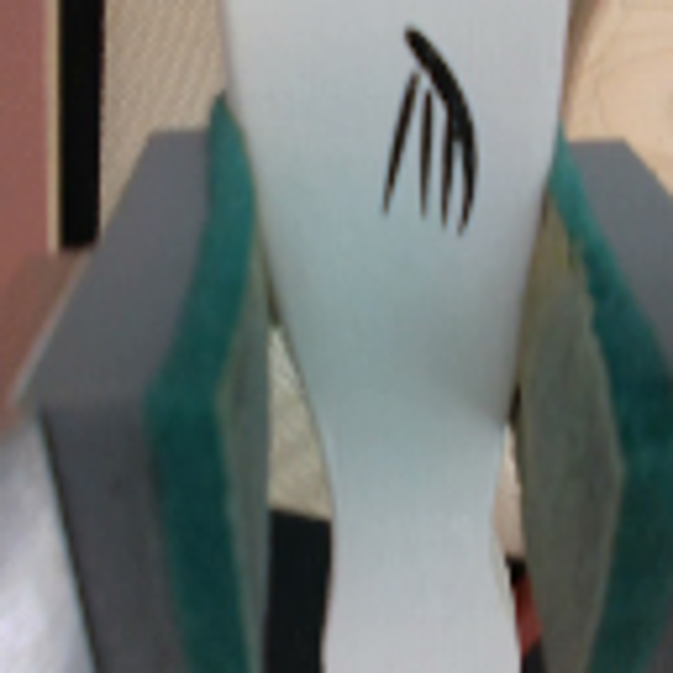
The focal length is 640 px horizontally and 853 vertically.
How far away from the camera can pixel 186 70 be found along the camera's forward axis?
0.727 ft

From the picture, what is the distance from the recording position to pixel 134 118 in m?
0.226

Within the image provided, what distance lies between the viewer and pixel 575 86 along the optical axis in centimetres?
22.1

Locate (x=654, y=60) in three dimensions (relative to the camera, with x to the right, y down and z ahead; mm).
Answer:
(110, -73, 222)

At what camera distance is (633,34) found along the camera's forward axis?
219 millimetres

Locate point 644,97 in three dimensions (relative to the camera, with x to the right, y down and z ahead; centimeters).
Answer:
(10.8, -6.4, 22.6)

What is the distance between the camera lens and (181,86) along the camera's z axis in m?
0.223

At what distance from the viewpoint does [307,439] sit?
267 millimetres

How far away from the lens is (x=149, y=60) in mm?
220

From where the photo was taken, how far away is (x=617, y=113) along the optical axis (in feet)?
0.736

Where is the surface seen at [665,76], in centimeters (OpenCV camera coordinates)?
(11.4, -6.9, 22.4)

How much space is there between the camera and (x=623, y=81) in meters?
0.224
